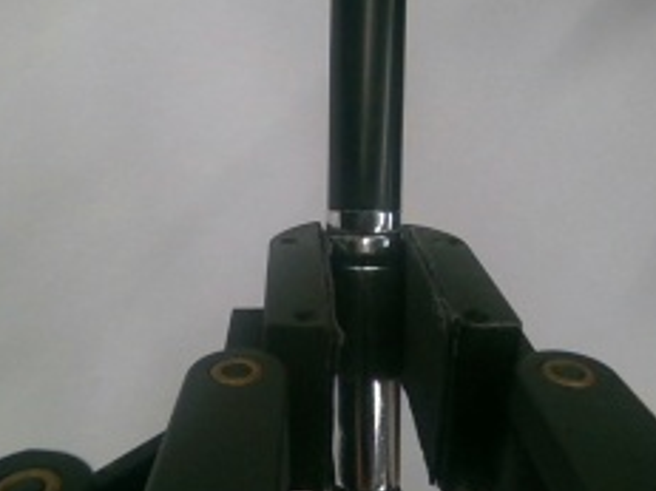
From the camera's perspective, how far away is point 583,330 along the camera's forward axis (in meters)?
0.213

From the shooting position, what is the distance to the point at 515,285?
20.7 centimetres

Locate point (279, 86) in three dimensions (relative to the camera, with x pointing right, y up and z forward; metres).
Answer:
(-0.015, 0.049, 0.192)

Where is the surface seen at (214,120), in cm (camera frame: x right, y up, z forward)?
(-3.4, 3.7, 18.2)

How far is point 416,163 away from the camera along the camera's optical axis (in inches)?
8.00

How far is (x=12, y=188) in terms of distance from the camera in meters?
0.158

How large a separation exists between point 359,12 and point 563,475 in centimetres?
5.9

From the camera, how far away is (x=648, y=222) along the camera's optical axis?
233 mm

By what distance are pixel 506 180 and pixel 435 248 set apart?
134 mm

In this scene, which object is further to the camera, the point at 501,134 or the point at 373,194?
the point at 501,134

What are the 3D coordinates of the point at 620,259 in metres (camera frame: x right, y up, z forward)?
(0.105, -0.005, 0.225)

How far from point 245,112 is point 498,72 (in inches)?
3.73

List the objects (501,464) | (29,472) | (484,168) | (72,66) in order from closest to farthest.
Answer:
(29,472)
(501,464)
(72,66)
(484,168)

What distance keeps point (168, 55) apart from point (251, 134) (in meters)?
0.033

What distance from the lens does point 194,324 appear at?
0.547 feet

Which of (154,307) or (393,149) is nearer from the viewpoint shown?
(393,149)

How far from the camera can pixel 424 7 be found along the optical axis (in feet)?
0.713

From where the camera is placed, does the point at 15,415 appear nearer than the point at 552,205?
Yes

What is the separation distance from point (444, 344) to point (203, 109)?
12.7cm

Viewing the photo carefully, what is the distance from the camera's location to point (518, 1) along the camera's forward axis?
0.763ft

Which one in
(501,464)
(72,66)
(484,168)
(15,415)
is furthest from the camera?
(484,168)

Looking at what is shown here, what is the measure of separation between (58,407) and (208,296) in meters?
0.048

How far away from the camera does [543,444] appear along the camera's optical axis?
6.5cm
